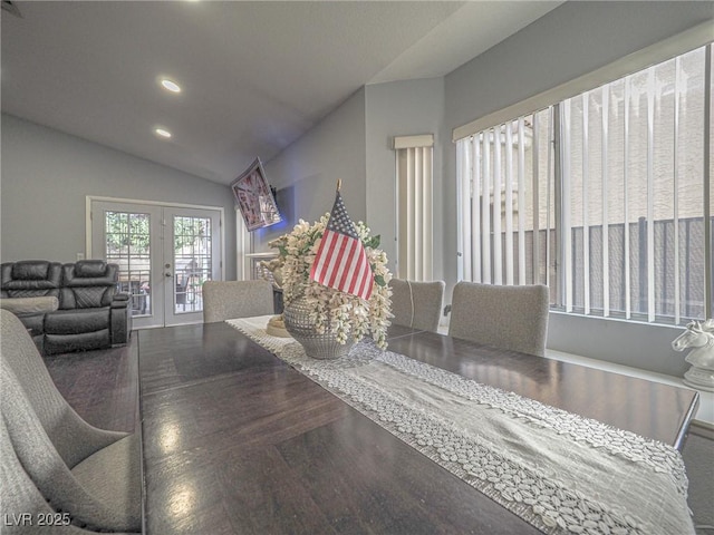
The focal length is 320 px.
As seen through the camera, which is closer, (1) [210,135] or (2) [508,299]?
(2) [508,299]

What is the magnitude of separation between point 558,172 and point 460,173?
72 centimetres

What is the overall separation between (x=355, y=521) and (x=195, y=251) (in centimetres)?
594

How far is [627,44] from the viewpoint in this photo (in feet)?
5.24

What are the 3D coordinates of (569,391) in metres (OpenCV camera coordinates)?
(0.55, 0.32, 0.82)

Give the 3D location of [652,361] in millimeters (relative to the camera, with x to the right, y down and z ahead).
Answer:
(1428, 456, 1524)

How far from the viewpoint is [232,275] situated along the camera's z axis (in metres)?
5.96

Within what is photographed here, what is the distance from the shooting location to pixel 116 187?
4.98m

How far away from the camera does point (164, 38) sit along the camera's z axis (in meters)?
2.34

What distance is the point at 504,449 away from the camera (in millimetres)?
567

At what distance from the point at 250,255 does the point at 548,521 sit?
15.8 ft

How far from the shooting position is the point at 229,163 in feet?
15.6

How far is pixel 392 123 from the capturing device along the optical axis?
104 inches

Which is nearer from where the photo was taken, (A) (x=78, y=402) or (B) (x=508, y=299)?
(B) (x=508, y=299)

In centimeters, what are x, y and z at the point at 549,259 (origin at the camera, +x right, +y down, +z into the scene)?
(120, -5, 196)

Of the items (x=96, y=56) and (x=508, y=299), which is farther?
(x=96, y=56)

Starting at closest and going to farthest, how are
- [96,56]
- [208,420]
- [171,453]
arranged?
1. [171,453]
2. [208,420]
3. [96,56]

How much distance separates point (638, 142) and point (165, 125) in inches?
180

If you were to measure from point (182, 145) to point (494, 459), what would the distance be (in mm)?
5123

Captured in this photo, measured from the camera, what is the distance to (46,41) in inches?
105

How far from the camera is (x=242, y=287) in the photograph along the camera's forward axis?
2.08m

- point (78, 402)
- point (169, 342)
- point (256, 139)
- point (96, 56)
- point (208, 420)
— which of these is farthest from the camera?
point (256, 139)

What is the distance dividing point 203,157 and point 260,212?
1411 millimetres
